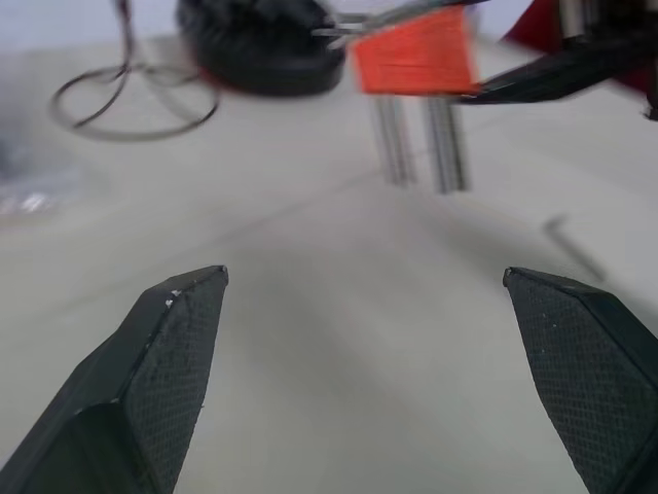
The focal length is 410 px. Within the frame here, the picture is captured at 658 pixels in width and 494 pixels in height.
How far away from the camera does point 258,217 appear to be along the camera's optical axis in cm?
32.4

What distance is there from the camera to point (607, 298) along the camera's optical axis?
72mm

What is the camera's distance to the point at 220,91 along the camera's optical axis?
473 mm

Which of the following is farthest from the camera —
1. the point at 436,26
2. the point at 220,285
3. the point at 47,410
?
the point at 436,26

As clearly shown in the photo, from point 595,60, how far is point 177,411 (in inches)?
6.93

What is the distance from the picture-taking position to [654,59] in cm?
14.8

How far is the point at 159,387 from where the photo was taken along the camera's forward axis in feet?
0.21

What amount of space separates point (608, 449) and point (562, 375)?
0.02 m

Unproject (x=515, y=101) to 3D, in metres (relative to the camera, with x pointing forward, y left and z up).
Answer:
(0.149, -0.069, 0.056)

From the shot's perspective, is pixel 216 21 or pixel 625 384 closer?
pixel 625 384

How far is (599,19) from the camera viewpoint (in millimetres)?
153

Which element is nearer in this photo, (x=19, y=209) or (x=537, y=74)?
(x=537, y=74)

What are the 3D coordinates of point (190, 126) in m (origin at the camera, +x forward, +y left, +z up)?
(0.419, 0.144, 0.131)

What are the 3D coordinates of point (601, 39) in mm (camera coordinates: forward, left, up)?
(149, -102, 80)

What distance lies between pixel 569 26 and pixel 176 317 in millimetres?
181

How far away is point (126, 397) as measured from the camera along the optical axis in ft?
0.18

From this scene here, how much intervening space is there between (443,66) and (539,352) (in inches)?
3.91

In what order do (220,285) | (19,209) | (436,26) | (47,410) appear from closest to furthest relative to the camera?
(47,410) → (220,285) → (436,26) → (19,209)

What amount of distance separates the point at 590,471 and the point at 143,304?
3.28 inches

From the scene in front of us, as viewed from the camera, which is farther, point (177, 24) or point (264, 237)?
point (177, 24)

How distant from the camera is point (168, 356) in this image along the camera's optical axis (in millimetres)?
67

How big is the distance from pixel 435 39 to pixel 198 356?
4.85 inches

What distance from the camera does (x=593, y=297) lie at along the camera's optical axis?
2.83 inches
